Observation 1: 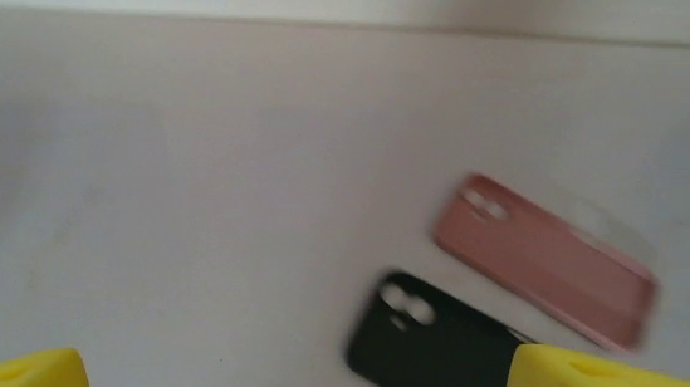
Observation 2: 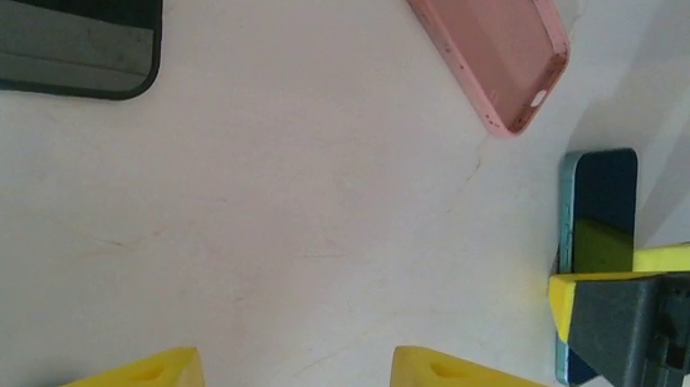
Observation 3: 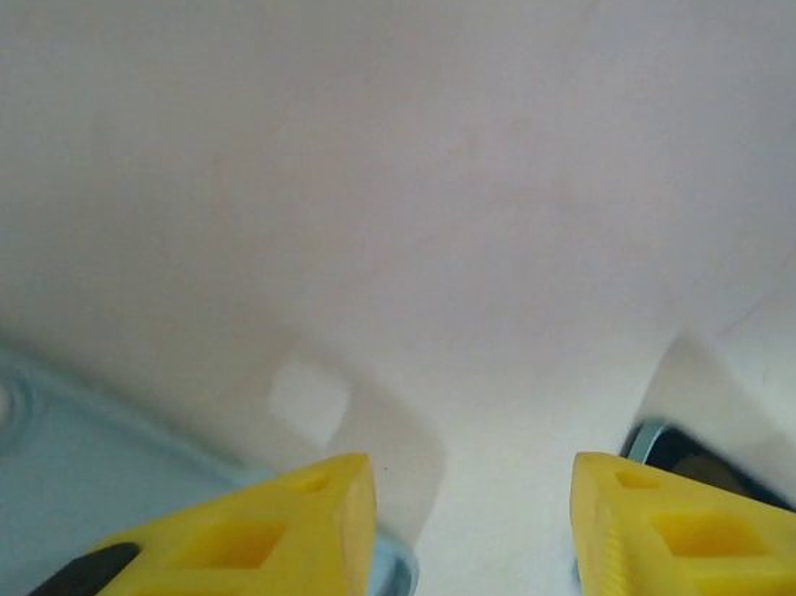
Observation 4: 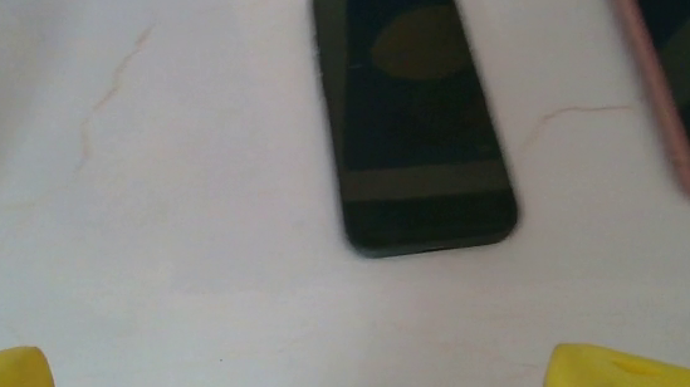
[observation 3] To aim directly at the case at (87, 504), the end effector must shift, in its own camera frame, down.
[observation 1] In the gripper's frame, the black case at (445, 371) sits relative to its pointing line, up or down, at 6.2 in down.
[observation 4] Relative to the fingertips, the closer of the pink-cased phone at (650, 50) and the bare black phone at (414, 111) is the bare black phone.
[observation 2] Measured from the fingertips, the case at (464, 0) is 8.3 in away.
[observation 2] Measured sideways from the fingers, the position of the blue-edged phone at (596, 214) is 7.3 in to the right.
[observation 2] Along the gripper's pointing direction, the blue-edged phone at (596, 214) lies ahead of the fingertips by 7.7 in.
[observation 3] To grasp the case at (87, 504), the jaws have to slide left.
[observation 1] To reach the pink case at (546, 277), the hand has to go right.
